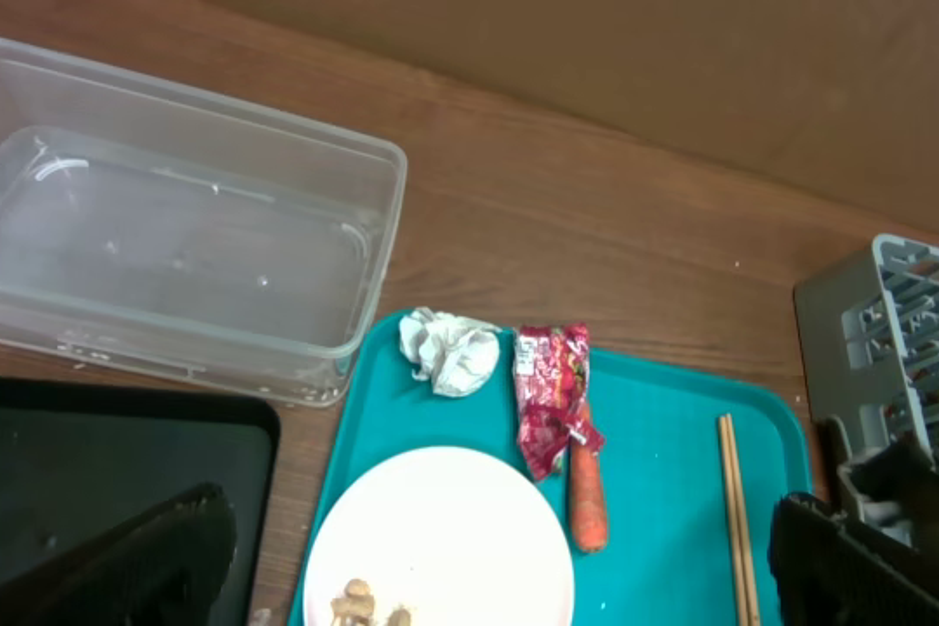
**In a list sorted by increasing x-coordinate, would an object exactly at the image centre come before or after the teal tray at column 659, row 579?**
before

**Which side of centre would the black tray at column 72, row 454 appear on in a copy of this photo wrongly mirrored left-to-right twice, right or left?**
left

